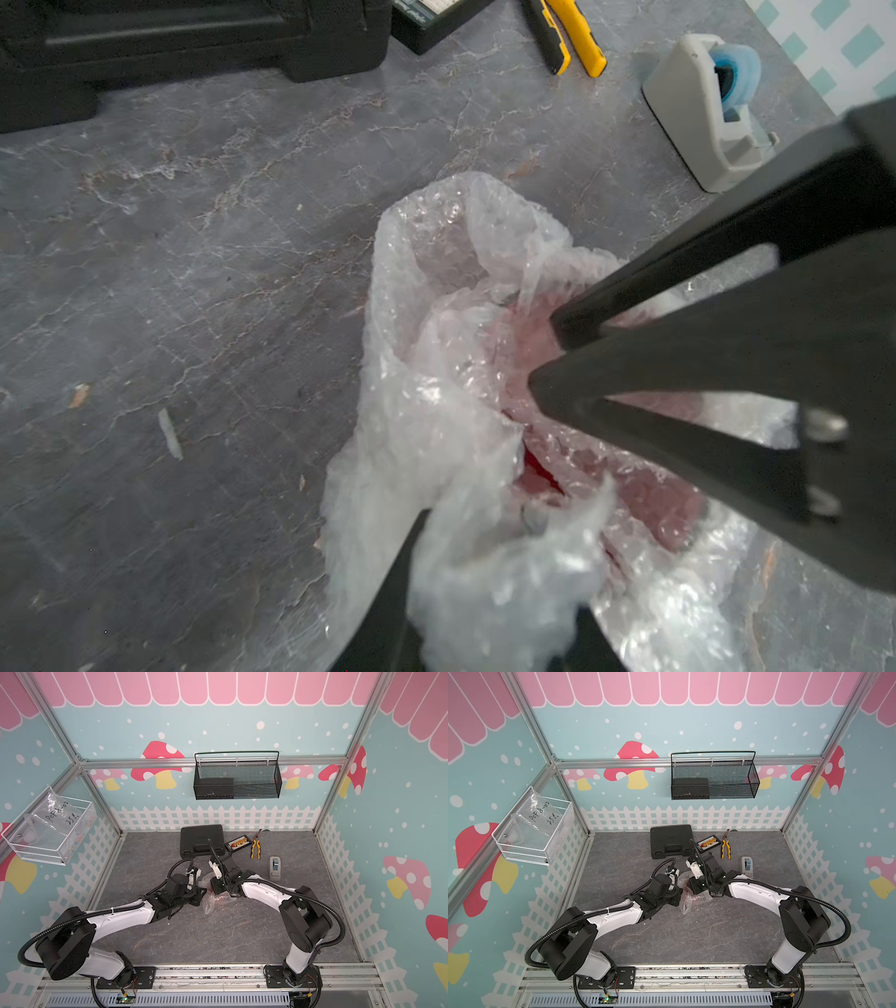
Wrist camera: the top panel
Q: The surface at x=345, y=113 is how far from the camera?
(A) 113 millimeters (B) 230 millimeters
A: (B)
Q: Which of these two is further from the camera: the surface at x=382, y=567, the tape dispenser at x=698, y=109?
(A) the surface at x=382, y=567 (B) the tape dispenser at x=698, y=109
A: (B)
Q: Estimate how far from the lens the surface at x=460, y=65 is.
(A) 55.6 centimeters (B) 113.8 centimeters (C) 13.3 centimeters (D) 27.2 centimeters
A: (D)
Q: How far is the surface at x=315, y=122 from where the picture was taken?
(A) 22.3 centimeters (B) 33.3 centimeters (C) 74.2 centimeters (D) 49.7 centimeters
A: (A)
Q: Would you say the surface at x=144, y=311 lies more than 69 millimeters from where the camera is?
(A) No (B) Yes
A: (B)
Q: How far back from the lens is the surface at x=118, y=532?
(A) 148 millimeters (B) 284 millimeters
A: (A)
